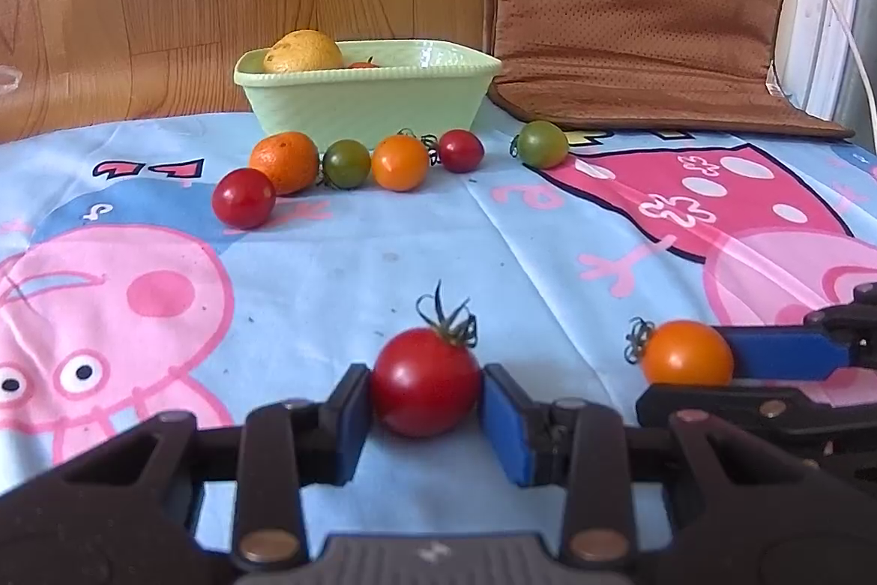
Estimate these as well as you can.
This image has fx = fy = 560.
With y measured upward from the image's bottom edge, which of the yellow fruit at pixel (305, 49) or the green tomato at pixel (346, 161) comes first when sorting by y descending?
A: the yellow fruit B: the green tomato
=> A
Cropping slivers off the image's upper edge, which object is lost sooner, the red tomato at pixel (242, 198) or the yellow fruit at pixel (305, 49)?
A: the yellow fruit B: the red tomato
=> A
